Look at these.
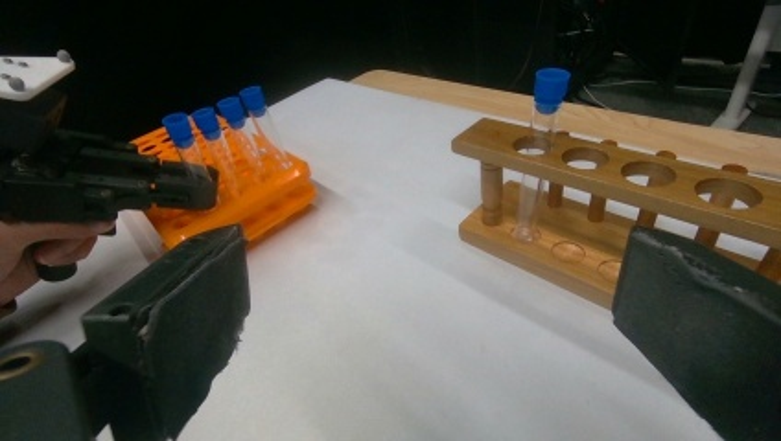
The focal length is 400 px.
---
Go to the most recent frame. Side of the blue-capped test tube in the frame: left.
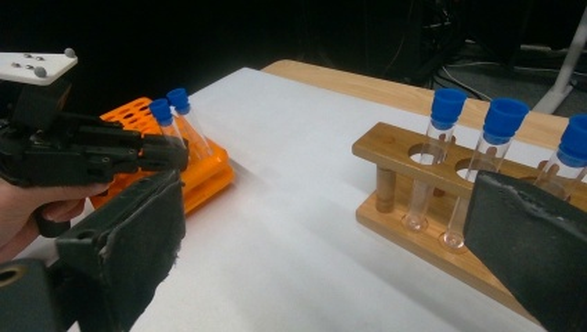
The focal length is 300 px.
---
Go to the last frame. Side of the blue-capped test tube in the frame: right.
